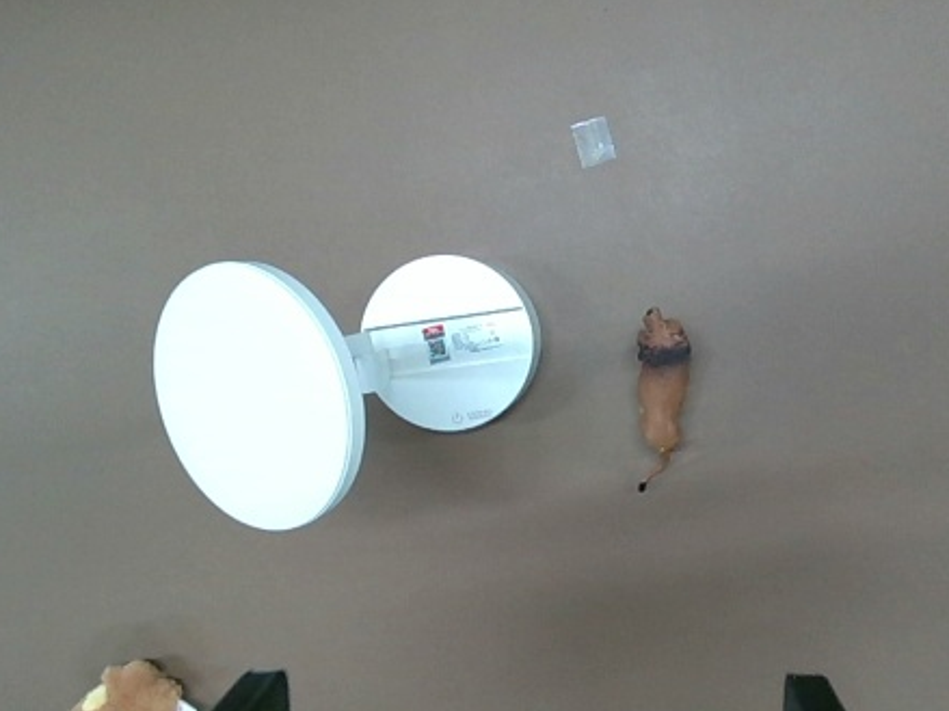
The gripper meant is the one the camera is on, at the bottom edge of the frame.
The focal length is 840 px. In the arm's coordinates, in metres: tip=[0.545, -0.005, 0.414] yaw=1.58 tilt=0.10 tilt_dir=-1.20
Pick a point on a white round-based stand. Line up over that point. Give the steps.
White round-based stand: pixel (452, 342)
Where the gripper would land: (633, 392)
Gap right in the picture ~ -0.118 m
Gap up in the picture ~ 0.037 m
Picture right, in the arm's axes = (cos(yaw), sin(yaw)) = (cos(1.58), sin(1.58)) = (-0.009, 1.000)
Picture up, in the arm's axes = (-sin(yaw), cos(yaw)) = (-1.000, -0.009)
Move = gap right * picture right + gap up * picture up = -0.118 * (-0.009, 1.000) + 0.037 * (-1.000, -0.009) = (-0.036, -0.118) m
New position = tip + move = (0.545, -0.005) + (-0.036, -0.118) = (0.509, -0.123) m
Distance to move = sqrt((-0.036)**2 + (-0.118)**2) = 0.123 m
Already lined up (within 0.02 m)? 0.123 >= 0.02, so no
